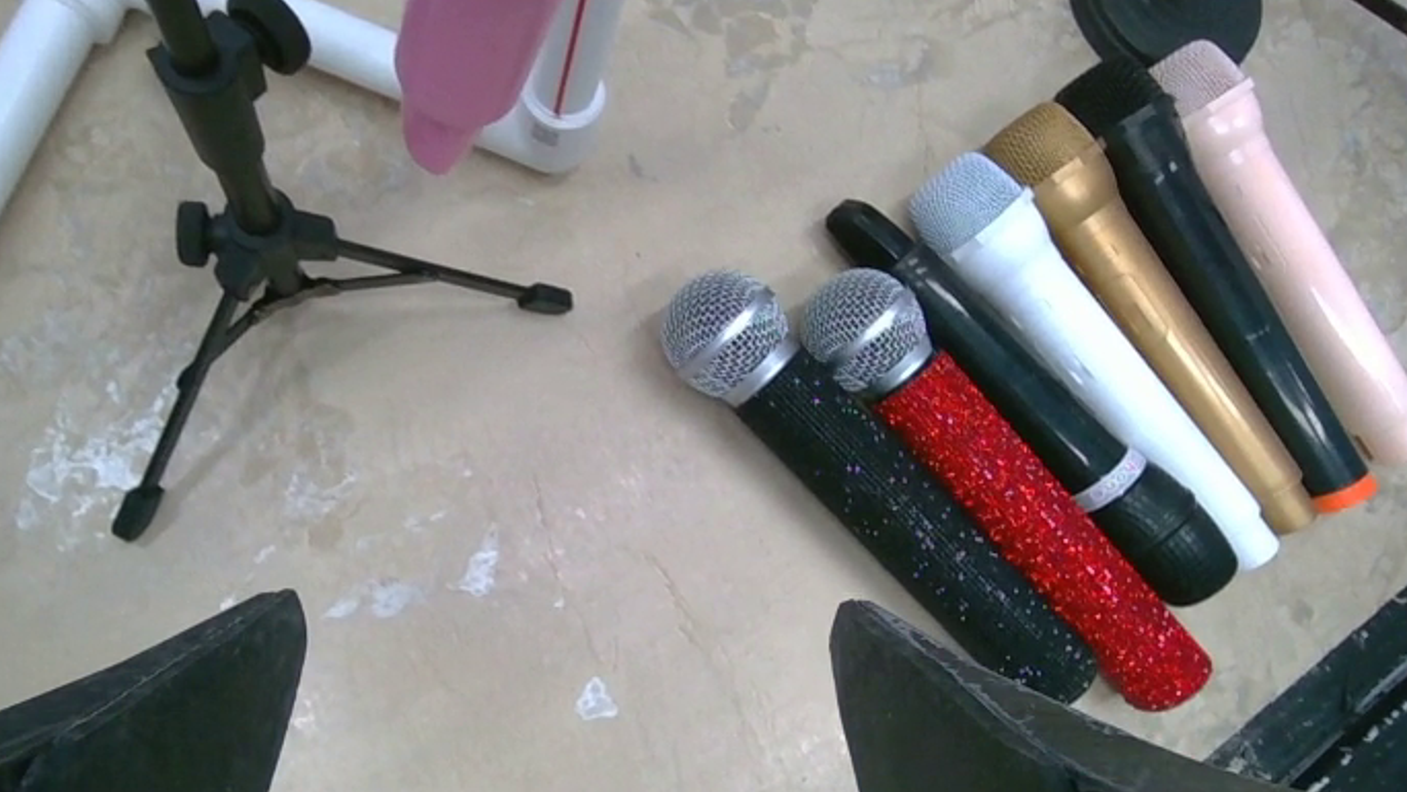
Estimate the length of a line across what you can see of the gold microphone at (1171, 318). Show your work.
Physical size ≈ 22.8 cm
Edges: (1018, 119), (1311, 501)
Size in pixels = √((1311 − 1018)² + (501 − 119)²) = 481 px
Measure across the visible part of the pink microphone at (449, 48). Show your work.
Physical size ≈ 3.1 cm
Edges: (401, 27), (526, 81)
Size in pixels = √((526 − 401)² + (81 − 27)²) = 136 px
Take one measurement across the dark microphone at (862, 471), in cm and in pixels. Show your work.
Physical size ≈ 23.3 cm
Edges: (681, 289), (1082, 691)
Size in pixels = √((1082 − 681)² + (691 − 289)²) = 568 px
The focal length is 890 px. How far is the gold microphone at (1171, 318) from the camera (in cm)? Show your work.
Depth = focal length × physical size ÷ size in pixels = 890 × 22.8 ÷ 481 = 42.2 cm
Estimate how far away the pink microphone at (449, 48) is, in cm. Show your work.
Depth = focal length × physical size ÷ size in pixels = 890 × 3.1 ÷ 136 = 20.3 cm
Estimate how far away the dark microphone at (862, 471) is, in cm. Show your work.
Depth = focal length × physical size ÷ size in pixels = 890 × 23.3 ÷ 568 = 36.5 cm
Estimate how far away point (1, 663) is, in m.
0.32
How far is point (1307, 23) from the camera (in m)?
0.50
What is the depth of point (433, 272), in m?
0.34
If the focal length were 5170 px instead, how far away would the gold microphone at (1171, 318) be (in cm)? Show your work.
Depth = focal length × physical size ÷ size in pixels = 5170 × 22.8 ÷ 481 = 245.1 cm
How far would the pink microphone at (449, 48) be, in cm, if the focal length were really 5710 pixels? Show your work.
Depth = focal length × physical size ÷ size in pixels = 5710 × 3.1 ÷ 136 = 130.2 cm
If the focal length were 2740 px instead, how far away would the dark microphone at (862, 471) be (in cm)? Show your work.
Depth = focal length × physical size ÷ size in pixels = 2740 × 23.3 ÷ 568 = 112.4 cm
